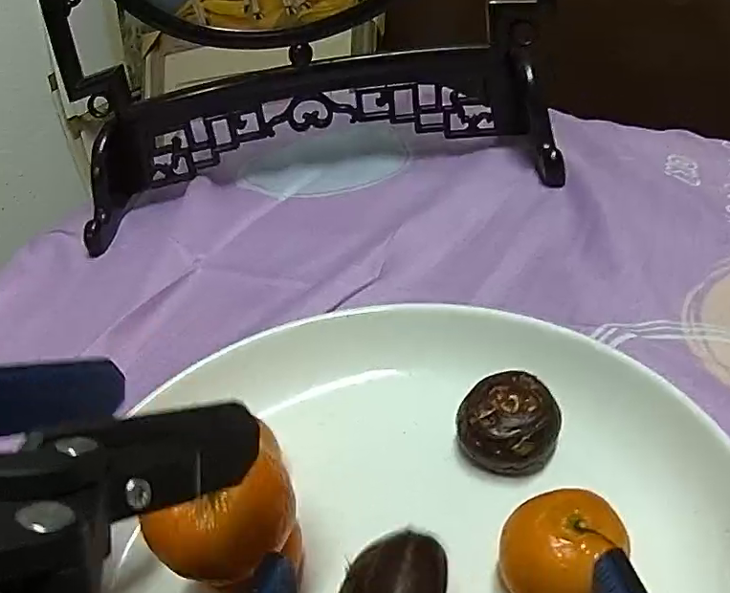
range to pixel x=153, y=118 ... 48.1cm
range to pixel x=709, y=576 ... 15.0cm
range to pixel x=165, y=586 ... 19.0cm
range to pixel x=298, y=459 ... 23.1cm
range to pixel x=182, y=534 ... 15.0cm
